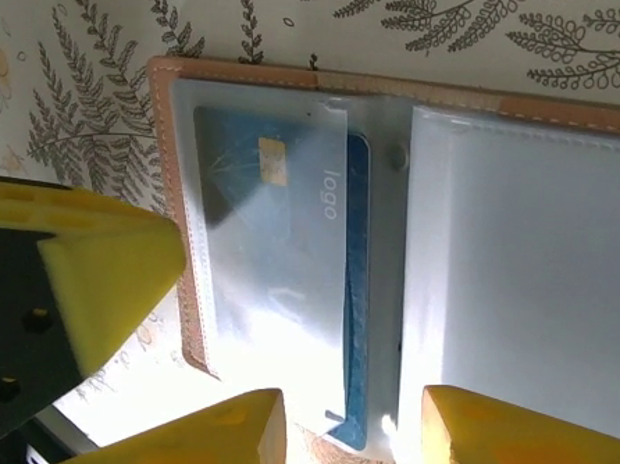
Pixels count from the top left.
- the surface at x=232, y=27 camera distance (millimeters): 136
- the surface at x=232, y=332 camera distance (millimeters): 180
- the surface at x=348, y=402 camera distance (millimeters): 154
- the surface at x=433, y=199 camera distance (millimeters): 112
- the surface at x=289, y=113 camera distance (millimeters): 129
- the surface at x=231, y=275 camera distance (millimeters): 168
